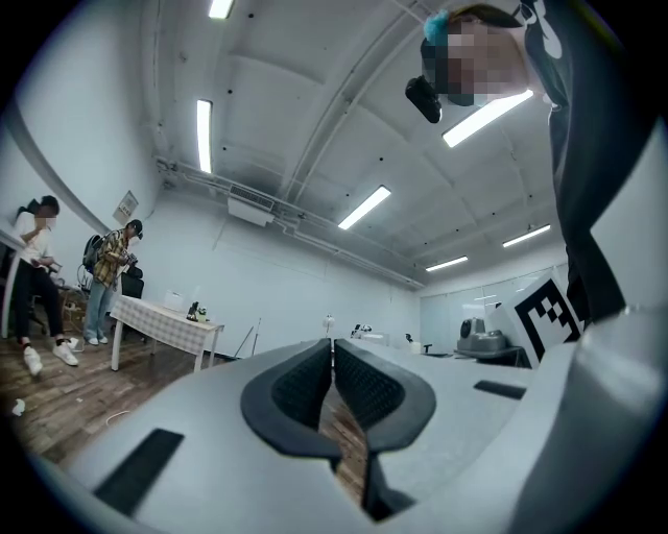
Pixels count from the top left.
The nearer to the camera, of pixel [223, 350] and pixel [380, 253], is pixel [223, 350].
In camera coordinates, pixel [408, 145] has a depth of 2.0 meters.
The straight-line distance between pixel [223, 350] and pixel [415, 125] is 5.0 meters.
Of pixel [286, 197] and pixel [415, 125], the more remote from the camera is pixel [286, 197].
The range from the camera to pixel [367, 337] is 1.8 meters.
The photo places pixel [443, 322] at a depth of 4.2 meters.
